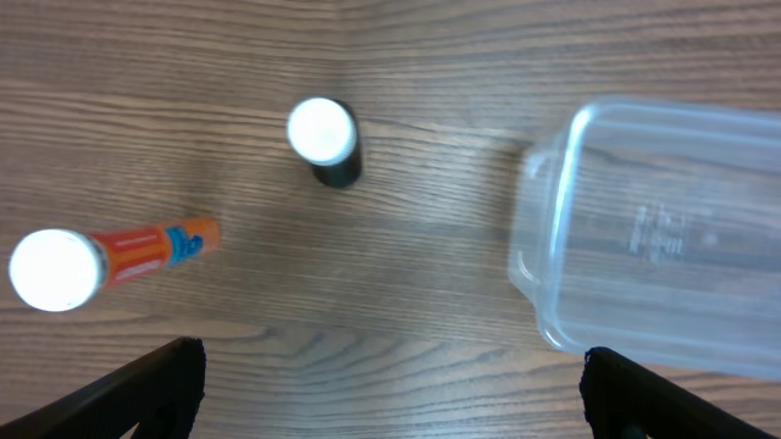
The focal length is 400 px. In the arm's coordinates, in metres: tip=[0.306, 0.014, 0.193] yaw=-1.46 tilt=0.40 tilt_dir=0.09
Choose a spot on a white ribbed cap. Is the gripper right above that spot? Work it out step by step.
White ribbed cap: at (55, 268)
Going straight down, the gripper lands at: (387, 249)
Offset right in the picture ≈ -0.134 m
Offset up in the picture ≈ 0.008 m, after correcting for the viewing angle (in raw pixels, the point is below the landing spot)
Picture right, in the arm's axes = (cos(yaw), sin(yaw)) = (cos(-1.46), sin(-1.46)) = (0.111, -0.994)
Picture up, in the arm's axes = (-sin(yaw), cos(yaw)) = (0.994, 0.111)
Move = offset right × picture right + offset up × picture up = -0.134 × (0.111, -0.994) + 0.008 × (0.994, 0.111) = (-0.007, 0.134) m
Goal = tip + move = (0.306, 0.014) + (-0.007, 0.134) = (0.299, 0.148) m
Length of the move = √((-0.007)² + 0.134²) = 0.134 m
Lined up (within 0.02 m)? 0.134 ≥ 0.02, so no
